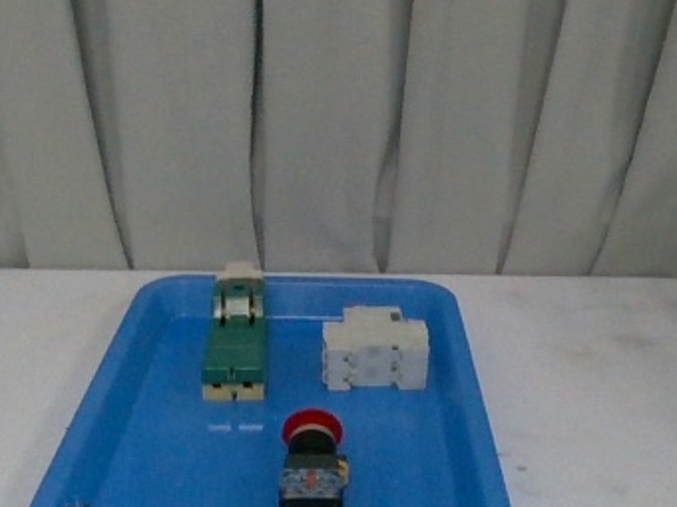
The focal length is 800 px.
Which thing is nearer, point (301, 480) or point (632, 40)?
point (301, 480)

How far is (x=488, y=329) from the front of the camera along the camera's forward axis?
676 mm

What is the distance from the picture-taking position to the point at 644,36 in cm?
67.0

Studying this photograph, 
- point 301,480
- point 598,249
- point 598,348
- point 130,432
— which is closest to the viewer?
point 301,480

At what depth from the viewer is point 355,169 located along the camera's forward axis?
2.343 feet

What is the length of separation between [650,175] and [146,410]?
473 mm

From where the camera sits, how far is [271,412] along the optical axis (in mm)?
564

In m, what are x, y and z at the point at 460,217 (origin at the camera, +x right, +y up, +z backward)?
(0.111, 0.031, -0.734)

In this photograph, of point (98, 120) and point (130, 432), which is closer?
point (130, 432)

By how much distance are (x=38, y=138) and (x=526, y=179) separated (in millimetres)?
426

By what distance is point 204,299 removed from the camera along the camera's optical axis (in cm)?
68.9

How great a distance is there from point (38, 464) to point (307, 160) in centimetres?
34.4

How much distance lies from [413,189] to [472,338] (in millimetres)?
147

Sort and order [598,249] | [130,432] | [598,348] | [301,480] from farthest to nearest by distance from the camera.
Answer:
1. [598,249]
2. [598,348]
3. [130,432]
4. [301,480]

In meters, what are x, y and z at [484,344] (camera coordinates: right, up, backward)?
(0.121, -0.076, -0.655)

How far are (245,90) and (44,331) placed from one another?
0.864 feet

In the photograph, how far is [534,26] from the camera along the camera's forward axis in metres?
0.66

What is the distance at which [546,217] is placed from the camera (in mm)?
732

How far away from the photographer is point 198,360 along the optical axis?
2.070 feet

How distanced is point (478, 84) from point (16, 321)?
1.444 ft

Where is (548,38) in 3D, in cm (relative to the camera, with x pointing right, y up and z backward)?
(17.0, 17.2, -66.7)

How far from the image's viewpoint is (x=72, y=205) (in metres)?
0.73
